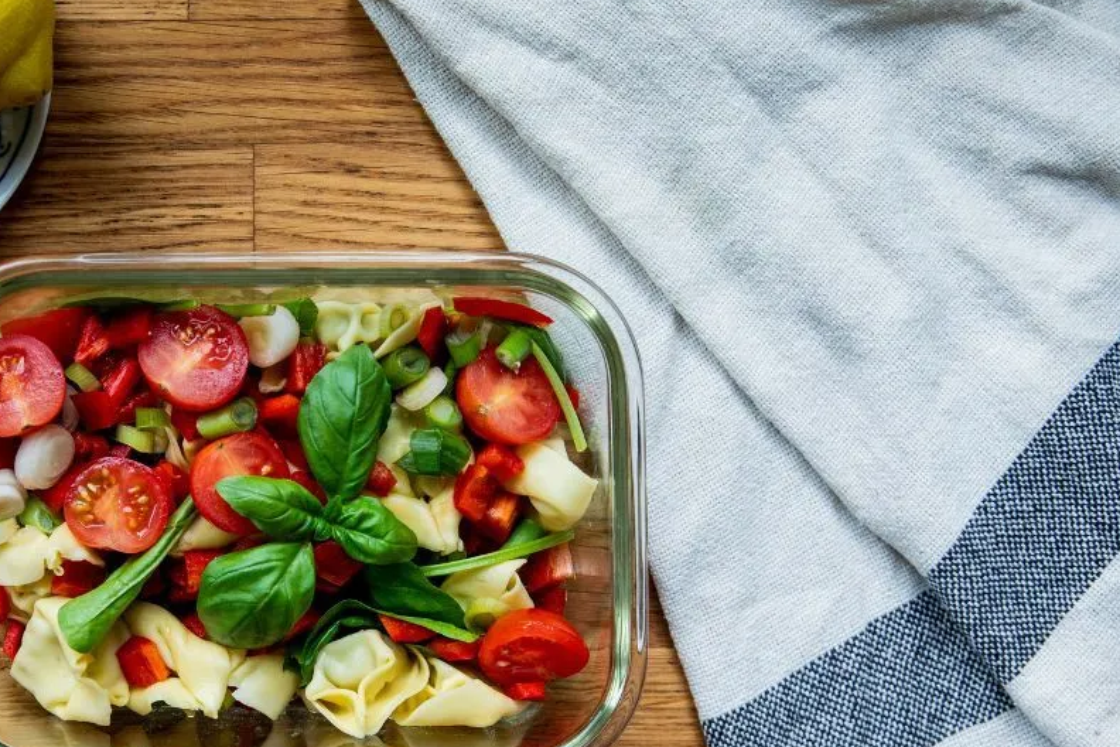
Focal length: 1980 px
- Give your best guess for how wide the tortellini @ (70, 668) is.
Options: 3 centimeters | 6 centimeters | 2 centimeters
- 3 centimeters
